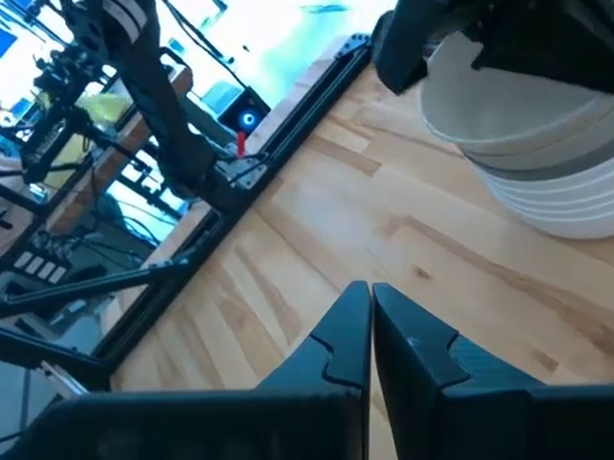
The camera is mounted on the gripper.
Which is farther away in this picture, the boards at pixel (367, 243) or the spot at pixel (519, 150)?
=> The boards at pixel (367, 243), I'd say.
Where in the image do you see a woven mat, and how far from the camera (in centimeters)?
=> I can't tell, because I don't see any woven mat.
